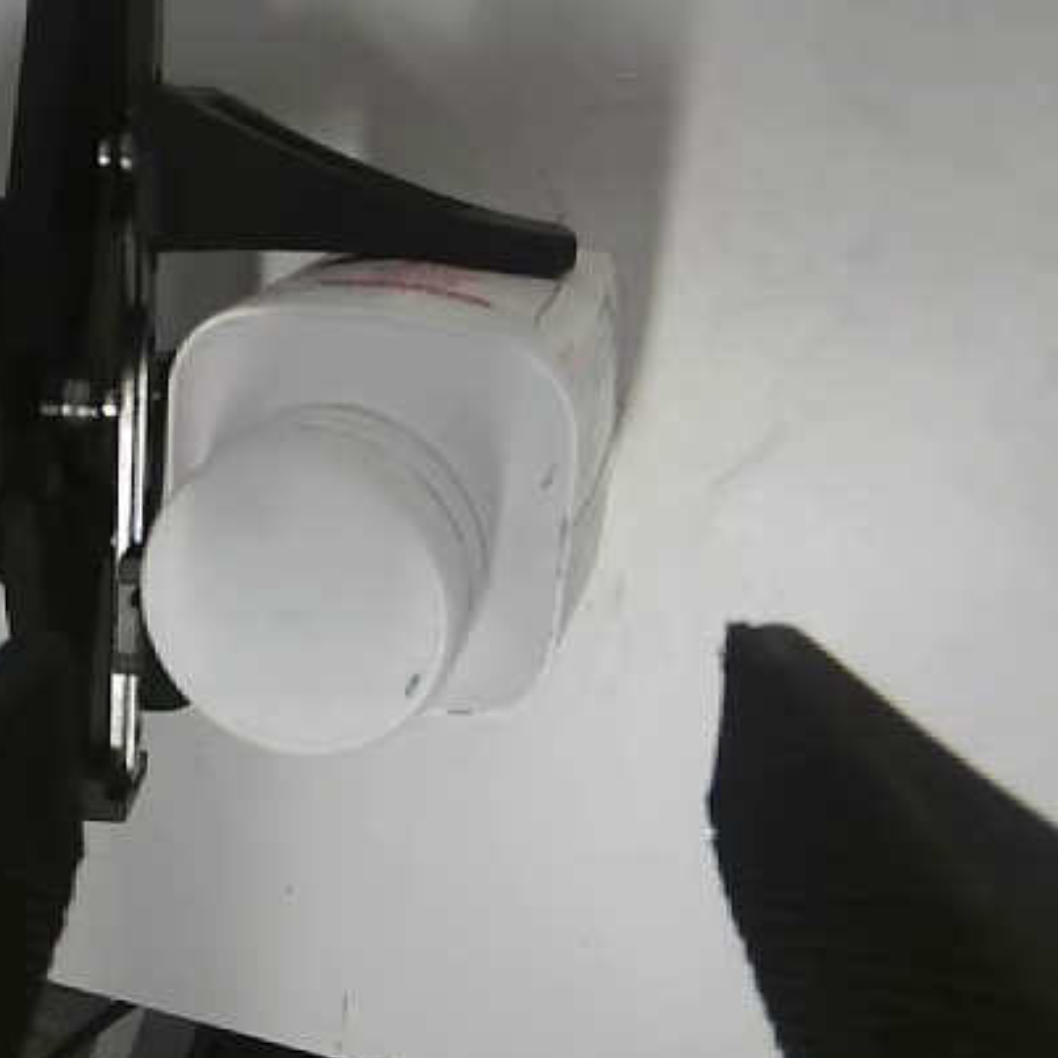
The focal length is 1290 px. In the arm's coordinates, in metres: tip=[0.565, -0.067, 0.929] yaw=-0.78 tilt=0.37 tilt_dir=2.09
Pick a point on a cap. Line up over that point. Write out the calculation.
Cap: pixel (309, 577)
Where the gripper would land: (547, 510)
Offset right in the image ≈ -0.023 m
Offset up in the image ≈ -0.001 m
Image right, in the arm's axes = (cos(yaw), sin(yaw)) = (cos(-0.78), sin(-0.78)) = (0.711, -0.703)
Image up, in the arm's axes = (-sin(yaw), cos(yaw)) = (0.703, 0.711)
Move = offset right * image right + offset up * image up = -0.023 * (0.711, -0.703) + (-0.001) * (0.703, 0.711) = (-0.017, 0.015) m
Target = tip + move = (0.565, -0.067) + (-0.017, 0.015) = (0.548, -0.052) m
Length of the move = sqrt((-0.017)^2 + 0.015^2) = 0.023 m
Lined up to begin with (within 0.02 m)? 0.023 >= 0.02, so no
